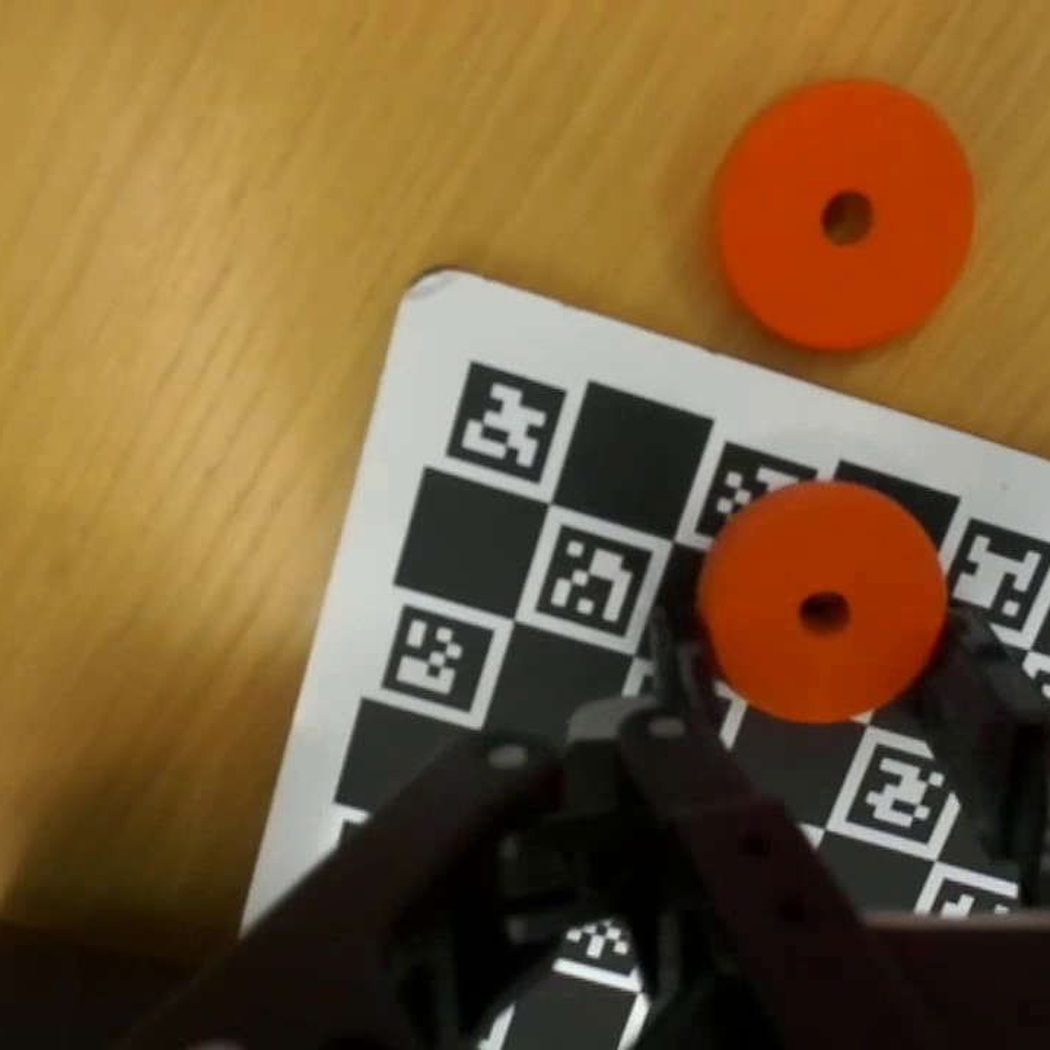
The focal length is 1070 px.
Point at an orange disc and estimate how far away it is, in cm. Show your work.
Pixel: (845, 177)
Edges: (845, 80), (845, 350)
Size in pixels = 350 − 80 = 270 px
Actual size ≈ 3.6 cm
Distance = focal length × actual size ÷ size in pixels = 1070 × 3.6 ÷ 270 = 14.3 cm
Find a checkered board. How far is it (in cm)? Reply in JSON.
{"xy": [579, 439], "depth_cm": 16.2}
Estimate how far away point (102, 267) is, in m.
0.161
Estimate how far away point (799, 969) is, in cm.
8.1
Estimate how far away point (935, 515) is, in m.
0.165
